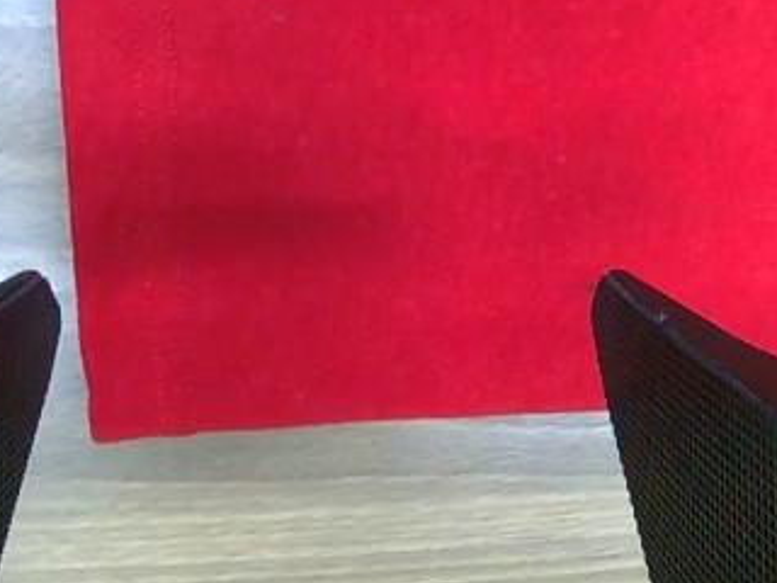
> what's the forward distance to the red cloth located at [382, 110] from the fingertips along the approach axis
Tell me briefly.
Something like 2.4 inches.
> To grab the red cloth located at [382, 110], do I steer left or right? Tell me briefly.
right
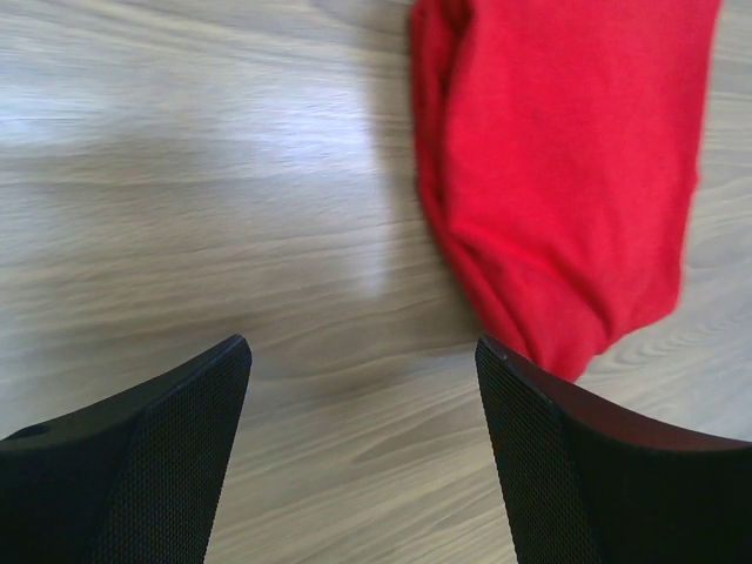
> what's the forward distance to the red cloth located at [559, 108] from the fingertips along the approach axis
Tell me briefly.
Something like 5.3 inches.
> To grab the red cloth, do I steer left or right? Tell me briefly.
right
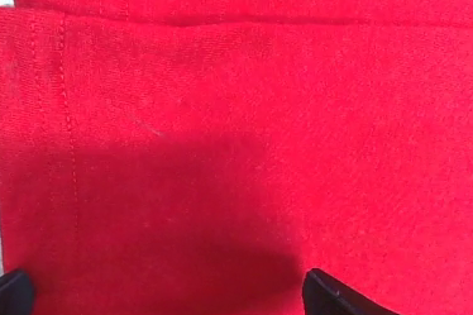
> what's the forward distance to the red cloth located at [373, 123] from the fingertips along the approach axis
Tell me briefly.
Something like 1.1 inches.
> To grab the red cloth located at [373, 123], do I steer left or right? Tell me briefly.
right
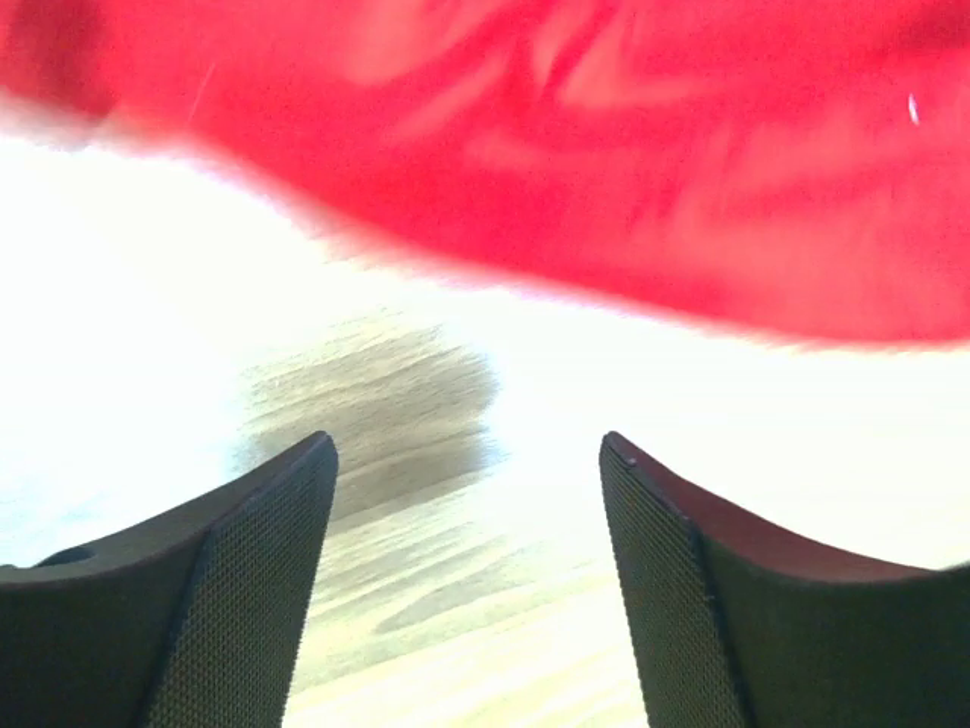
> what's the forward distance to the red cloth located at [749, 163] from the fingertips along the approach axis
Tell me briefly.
Something like 3.8 inches.
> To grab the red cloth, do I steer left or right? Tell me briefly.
right
